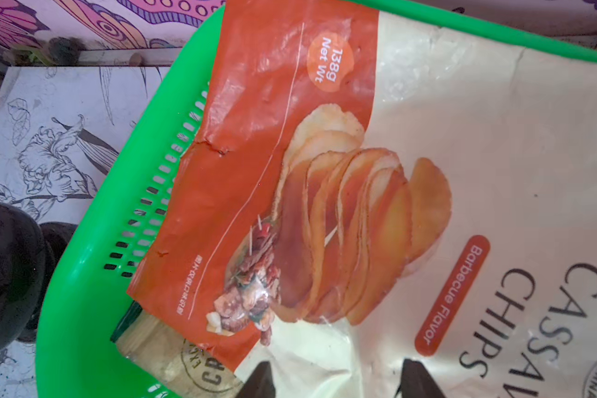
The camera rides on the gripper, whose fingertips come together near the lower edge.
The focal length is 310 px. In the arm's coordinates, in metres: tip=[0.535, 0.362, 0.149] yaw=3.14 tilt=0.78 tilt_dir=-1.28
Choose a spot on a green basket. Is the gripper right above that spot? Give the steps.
Green basket: pixel (62, 363)
Spot straight below the gripper: (364, 360)
Gap right in the picture ≈ -0.162 m
Gap up in the picture ≈ -0.009 m
Picture right, in the arm's axes = (cos(yaw), sin(yaw)) = (cos(3.14), sin(3.14)) = (-1.000, 0.002)
Picture up, in the arm's axes = (-sin(yaw), cos(yaw)) = (-0.002, -1.000)
Move = gap right * picture right + gap up * picture up = -0.162 * (-1.000, 0.002) + (-0.009) * (-0.002, -1.000) = (0.162, 0.009) m
Target = tip + move = (0.535, 0.362) + (0.162, 0.009) = (0.697, 0.371) m
Length of the move = sqrt(0.162^2 + 0.009^2) = 0.162 m
Lined up (within 0.02 m)? 0.162 >= 0.02, so no
